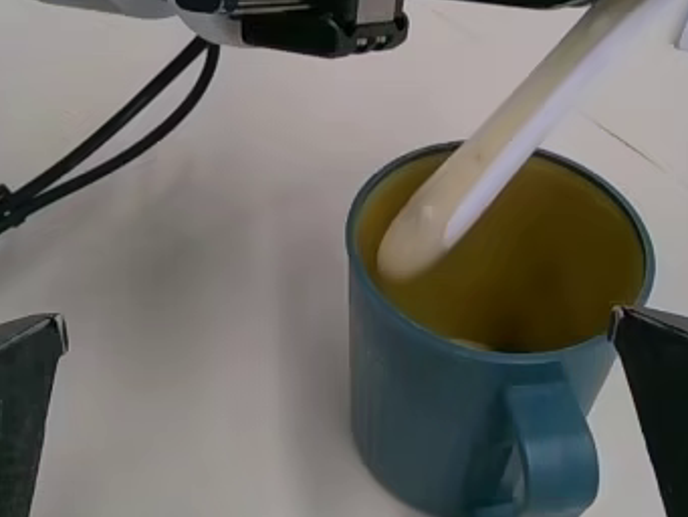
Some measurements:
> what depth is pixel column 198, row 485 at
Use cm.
Looks like 26.4 centimetres.
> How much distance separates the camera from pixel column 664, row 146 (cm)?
I'd estimate 39.1 centimetres.
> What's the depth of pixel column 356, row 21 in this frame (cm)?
Depth: 18.3 centimetres.
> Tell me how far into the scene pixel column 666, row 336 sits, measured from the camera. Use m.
Its depth is about 0.093 metres.
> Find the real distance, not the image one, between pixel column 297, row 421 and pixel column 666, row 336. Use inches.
It comes to 7.9 inches.
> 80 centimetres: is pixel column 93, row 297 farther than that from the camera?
no
